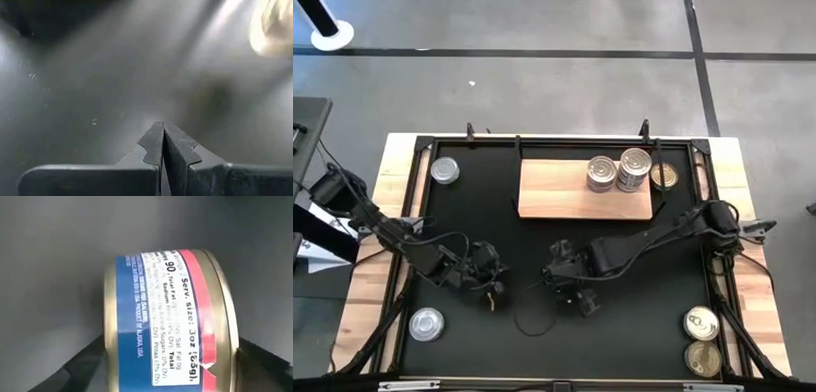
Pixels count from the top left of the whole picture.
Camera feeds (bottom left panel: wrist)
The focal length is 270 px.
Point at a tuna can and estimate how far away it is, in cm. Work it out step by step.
Pixel: (168, 332)
Endpoints: (104, 341), (238, 341)
Size in the image = 238 - 104 = 134 px
True size ≈ 4.3 cm
Distance from the camera = focal length × true size / size in the image = 270 × 4.3 / 134 = 8.7 cm
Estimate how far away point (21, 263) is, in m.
0.191
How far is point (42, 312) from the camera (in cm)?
19.5
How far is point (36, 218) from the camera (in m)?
0.190
